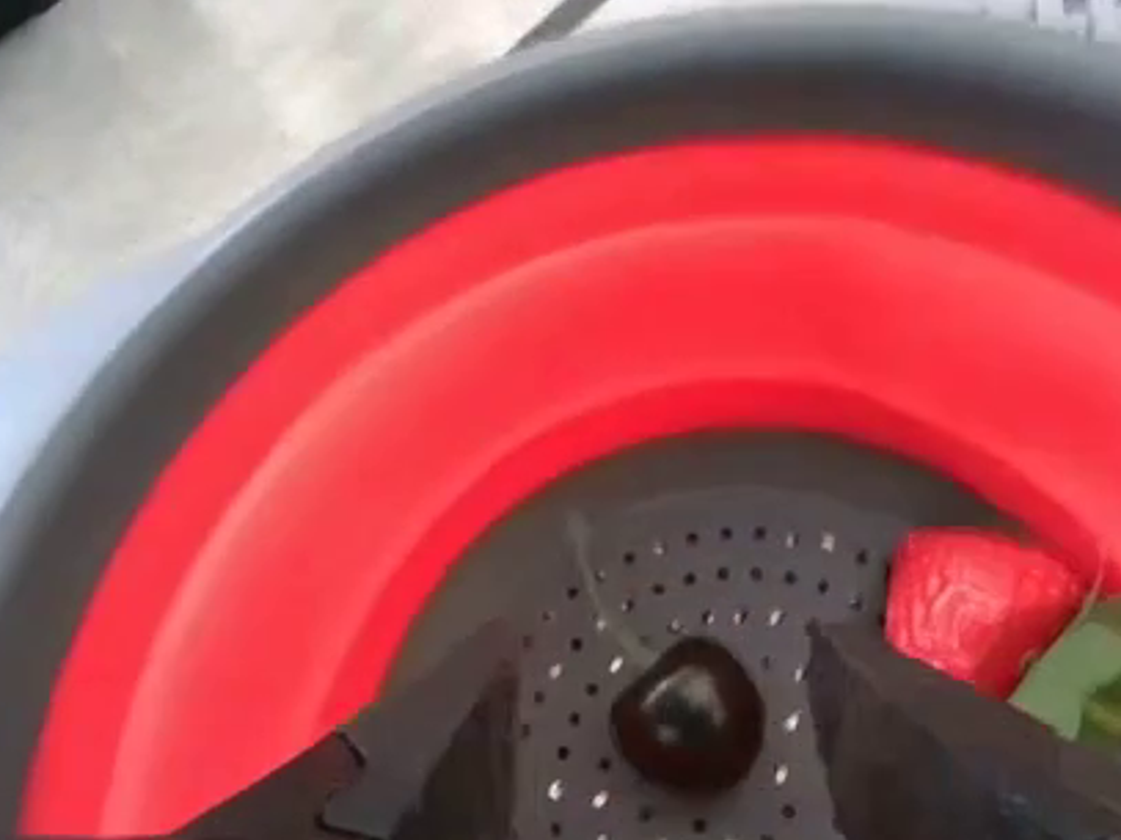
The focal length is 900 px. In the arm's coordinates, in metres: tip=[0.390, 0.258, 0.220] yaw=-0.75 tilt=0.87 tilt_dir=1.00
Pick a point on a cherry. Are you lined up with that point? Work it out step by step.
Cherry: at (687, 717)
Spot straight below the gripper: (704, 749)
Gap right in the picture ≈ -0.003 m
Gap up in the picture ≈ 0.006 m
Picture right, in the arm's axes = (cos(yaw), sin(yaw)) = (cos(-0.75), sin(-0.75)) = (0.732, -0.682)
Picture up, in the arm's axes = (-sin(yaw), cos(yaw)) = (0.682, 0.732)
Move = gap right × picture right + gap up × picture up = -0.003 × (0.732, -0.682) + 0.006 × (0.682, 0.732) = (0.002, 0.006) m
Target = tip + move = (0.390, 0.258) + (0.002, 0.006) = (0.392, 0.264) m
Distance to move = √(0.002² + 0.006²) = 0.006 m
Lined up (within 0.02 m)? 0.006 < 0.02, so yes
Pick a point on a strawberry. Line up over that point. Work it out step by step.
Strawberry: at (984, 604)
Spot straight below the gripper: (704, 749)
Gap right in the picture ≈ 0.044 m
Gap up in the picture ≈ 0.015 m
Picture right, in the arm's axes = (cos(yaw), sin(yaw)) = (cos(-0.75), sin(-0.75)) = (0.732, -0.682)
Picture up, in the arm's axes = (-sin(yaw), cos(yaw)) = (0.682, 0.732)
Move = gap right × picture right + gap up × picture up = 0.044 × (0.732, -0.682) + 0.015 × (0.682, 0.732) = (0.042, -0.019) m
Target = tip + move = (0.390, 0.258) + (0.042, -0.019) = (0.432, 0.239) m
Distance to move = √(0.042² + (-0.019)²) = 0.046 m
Lined up to begin with (within 0.02 m)? 0.046 ≥ 0.02, so no
